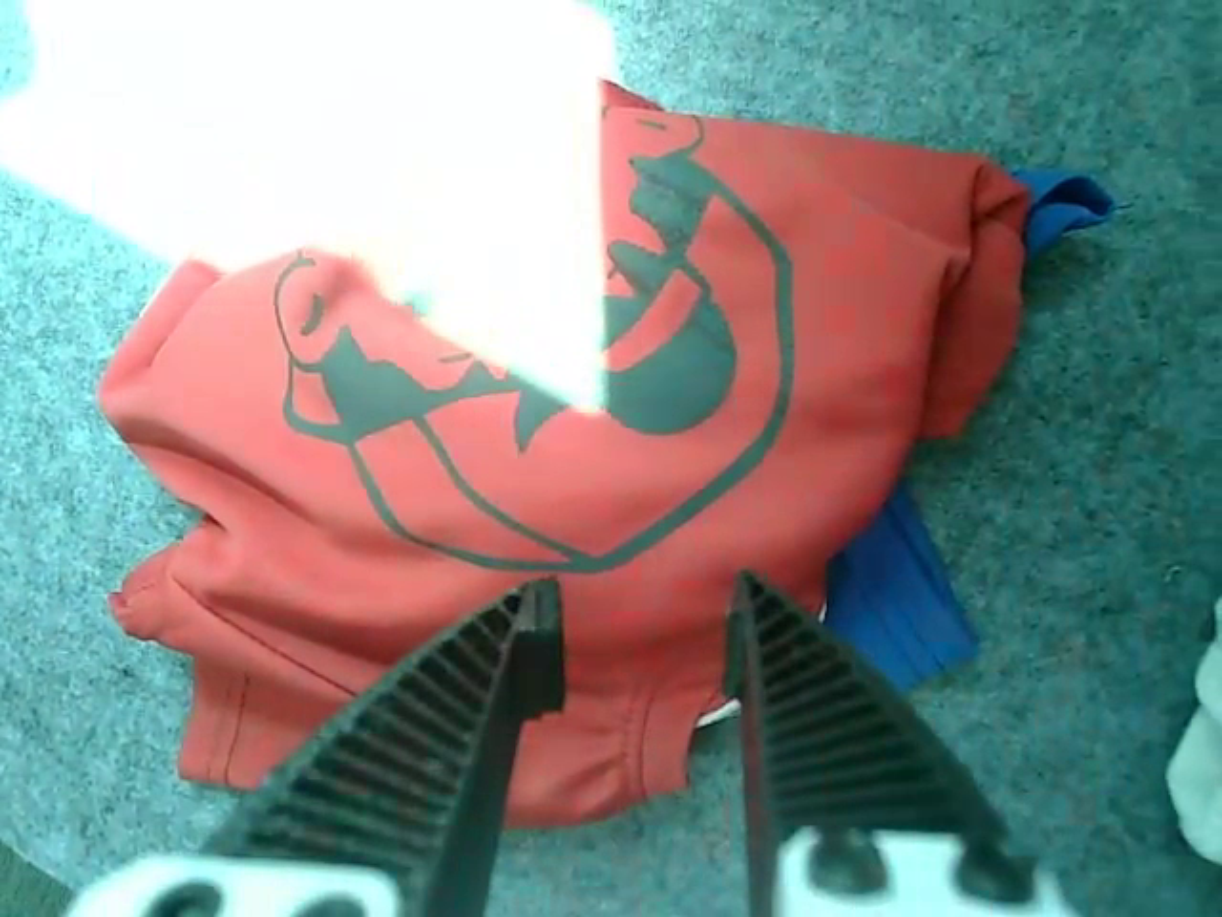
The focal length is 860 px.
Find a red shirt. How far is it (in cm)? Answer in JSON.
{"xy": [573, 478], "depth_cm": 20.4}
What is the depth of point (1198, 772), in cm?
22.5
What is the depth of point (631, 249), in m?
0.215
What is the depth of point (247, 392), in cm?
22.6
